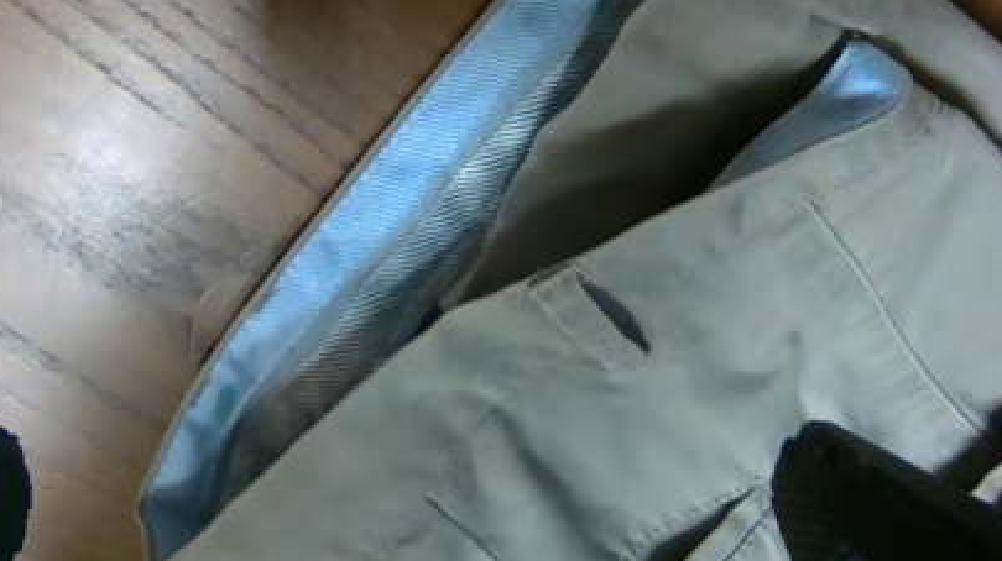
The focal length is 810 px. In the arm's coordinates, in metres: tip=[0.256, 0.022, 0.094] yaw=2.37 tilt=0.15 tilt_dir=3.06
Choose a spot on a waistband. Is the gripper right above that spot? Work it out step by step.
Waistband: at (426, 206)
Going straight down, the gripper lands at: (352, 179)
Gap right in the image ≈ 0.017 m
Gap up in the image ≈ -0.004 m
Image right, in the arm's axes = (cos(yaw), sin(yaw)) = (cos(2.37), sin(2.37)) = (-0.717, 0.697)
Image up, in the arm's axes = (-sin(yaw), cos(yaw)) = (-0.697, -0.717)
Move = gap right · image right + gap up · image up = 0.017 · (-0.717, 0.697) + (-0.004) · (-0.697, -0.717) = (-0.009, 0.015) m
Goal = tip + move = (0.256, 0.022) + (-0.009, 0.015) = (0.247, 0.037) m
Distance to move = √((-0.009)² + 0.015²) = 0.017 m
Lined up (within 0.02 m)? 0.017 < 0.02, so yes
